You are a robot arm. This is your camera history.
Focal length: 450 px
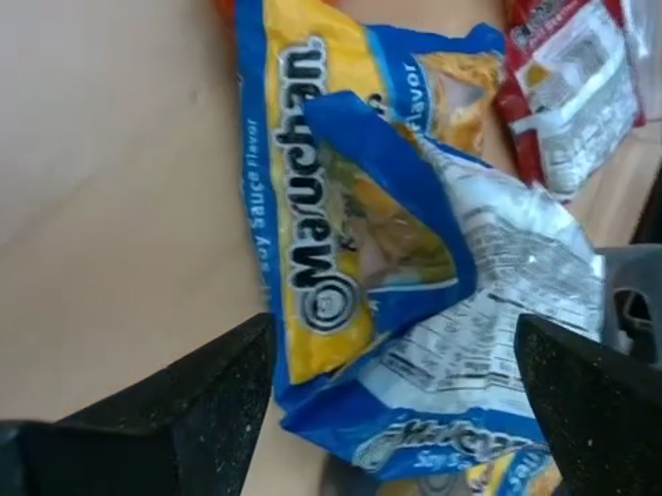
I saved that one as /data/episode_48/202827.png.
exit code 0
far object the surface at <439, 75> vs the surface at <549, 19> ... The surface at <549, 19>
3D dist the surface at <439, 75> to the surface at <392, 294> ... 8 cm
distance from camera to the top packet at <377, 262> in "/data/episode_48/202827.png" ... 16 cm
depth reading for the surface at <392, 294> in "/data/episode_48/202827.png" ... 15 cm
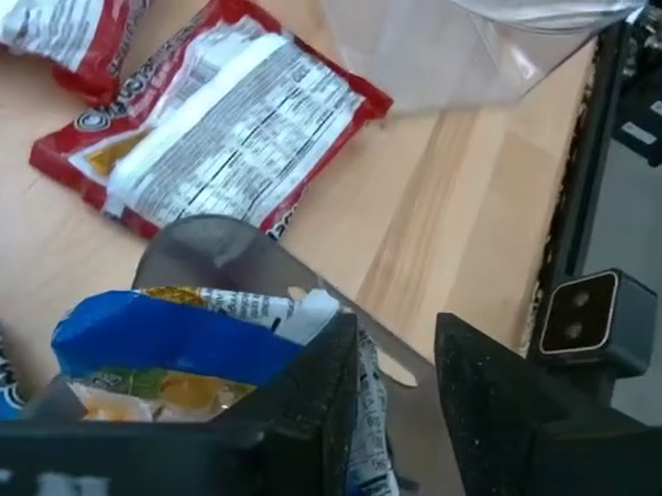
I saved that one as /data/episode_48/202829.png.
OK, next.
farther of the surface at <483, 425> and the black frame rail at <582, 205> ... The black frame rail at <582, 205>
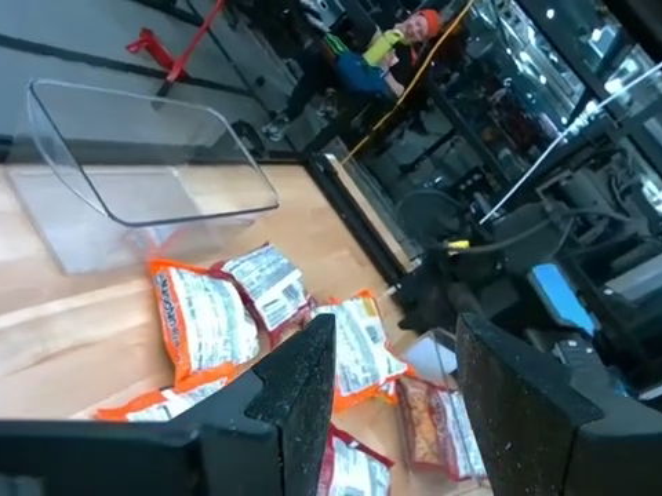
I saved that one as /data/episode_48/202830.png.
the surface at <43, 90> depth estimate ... 37 cm
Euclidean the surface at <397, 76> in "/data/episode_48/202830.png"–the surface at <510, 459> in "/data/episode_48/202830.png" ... 257 cm
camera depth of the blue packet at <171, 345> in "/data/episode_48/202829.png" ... 9 cm
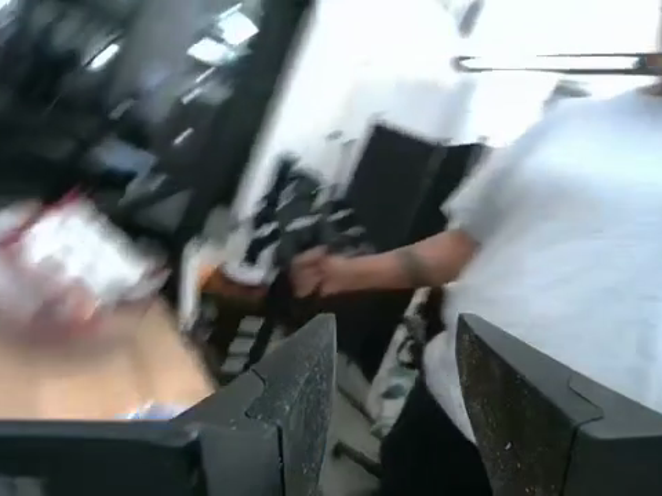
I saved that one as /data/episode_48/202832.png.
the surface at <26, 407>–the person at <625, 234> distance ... 58 cm
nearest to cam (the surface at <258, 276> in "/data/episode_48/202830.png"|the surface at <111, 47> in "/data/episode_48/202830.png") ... The surface at <258, 276> in "/data/episode_48/202830.png"
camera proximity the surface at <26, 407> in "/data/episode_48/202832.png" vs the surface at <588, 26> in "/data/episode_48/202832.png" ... The surface at <26, 407> in "/data/episode_48/202832.png"
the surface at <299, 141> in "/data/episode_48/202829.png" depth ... 22 cm
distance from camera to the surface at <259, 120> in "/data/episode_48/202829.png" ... 22 cm
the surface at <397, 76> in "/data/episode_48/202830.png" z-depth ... 243 cm
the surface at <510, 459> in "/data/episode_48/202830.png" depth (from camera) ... 7 cm
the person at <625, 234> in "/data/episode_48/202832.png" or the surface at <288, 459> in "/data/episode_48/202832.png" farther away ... The person at <625, 234> in "/data/episode_48/202832.png"
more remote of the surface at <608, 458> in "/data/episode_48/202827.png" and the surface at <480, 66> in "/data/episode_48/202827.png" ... The surface at <480, 66> in "/data/episode_48/202827.png"
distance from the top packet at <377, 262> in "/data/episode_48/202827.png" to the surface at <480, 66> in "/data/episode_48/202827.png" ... 9 cm
